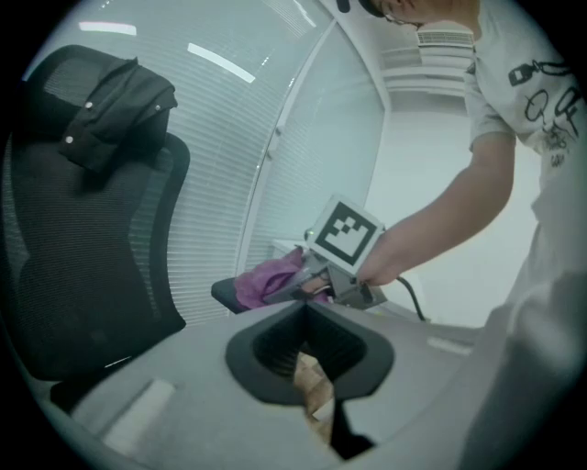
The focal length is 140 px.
As for point (343,188) and point (394,210), the farther away is point (394,210).
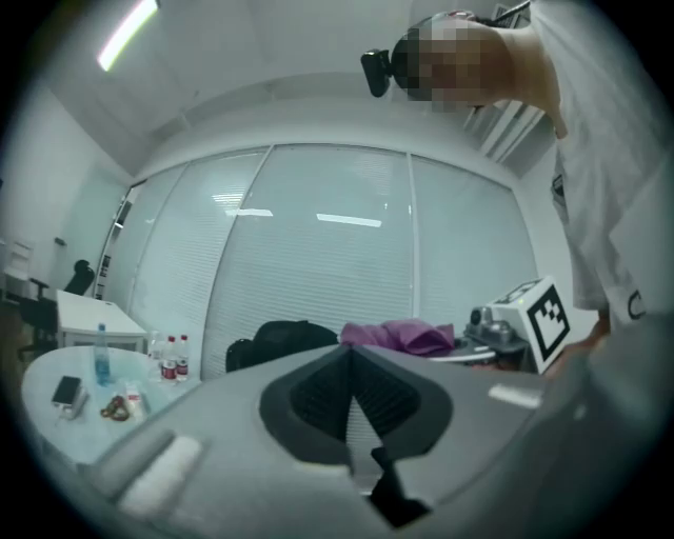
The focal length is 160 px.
As for point (319,199) and point (469,348), the farther away is point (319,199).
